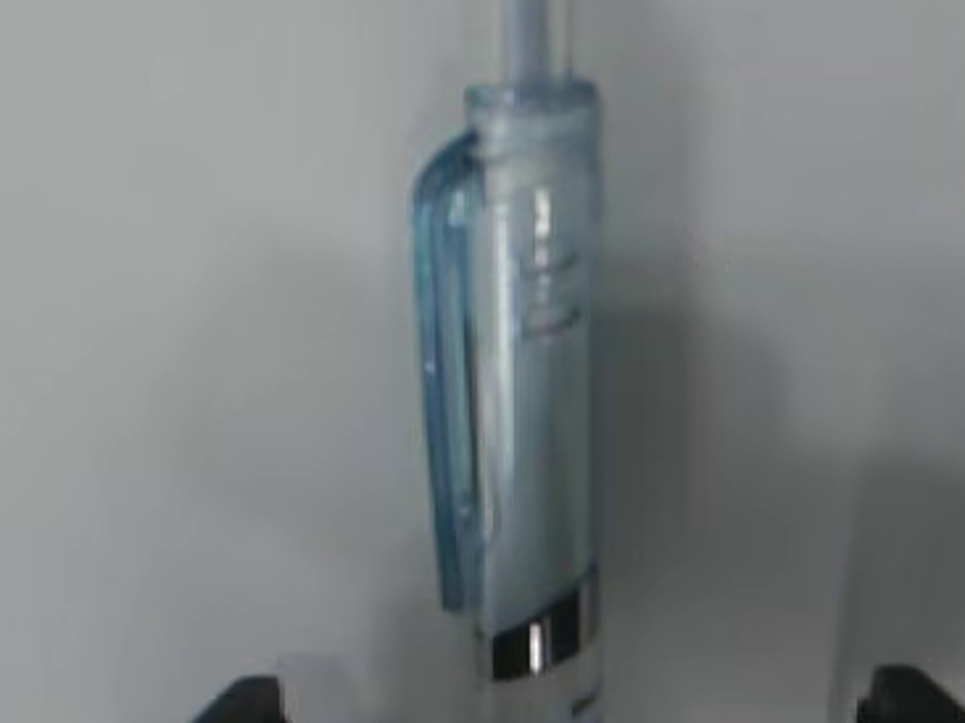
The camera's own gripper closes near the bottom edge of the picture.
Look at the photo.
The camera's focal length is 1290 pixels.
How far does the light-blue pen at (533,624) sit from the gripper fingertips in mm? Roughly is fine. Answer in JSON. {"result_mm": 11}
